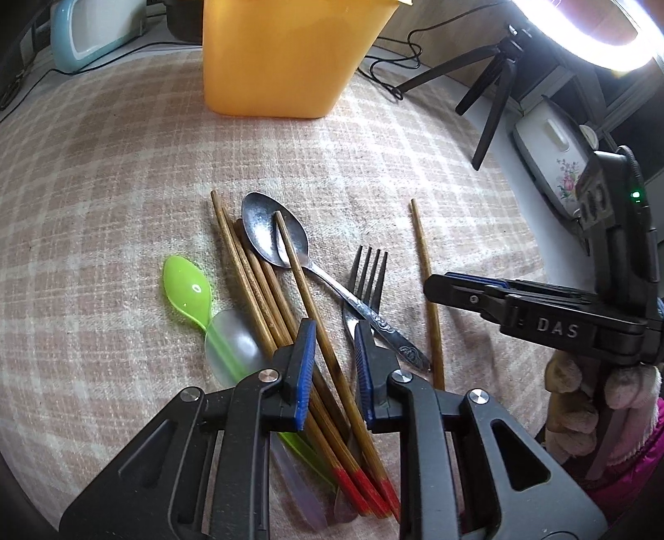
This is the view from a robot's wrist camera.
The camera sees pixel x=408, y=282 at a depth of 178 mm.
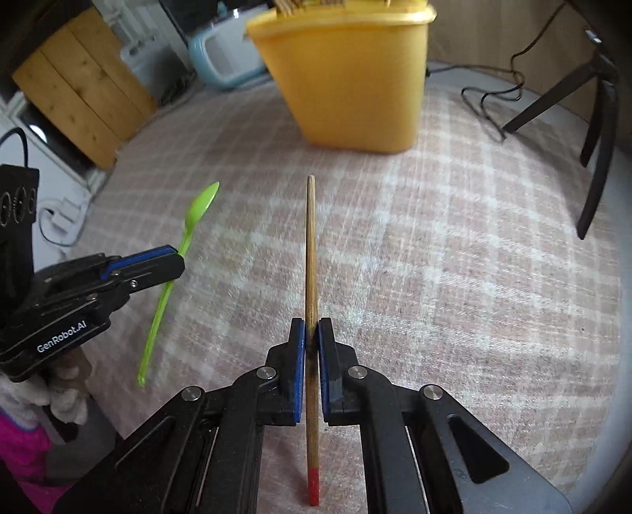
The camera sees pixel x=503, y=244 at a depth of 147 mm.
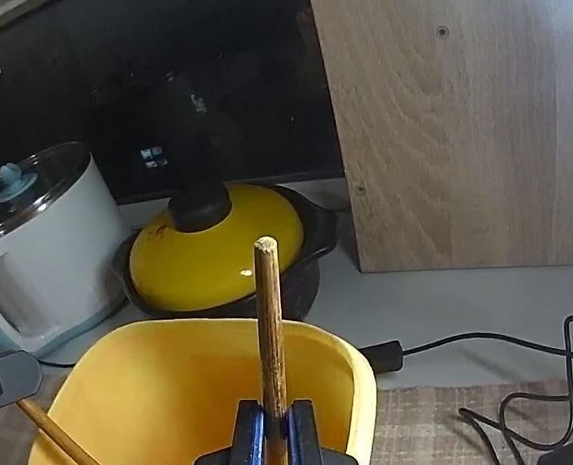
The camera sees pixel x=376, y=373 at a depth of 327 mm.
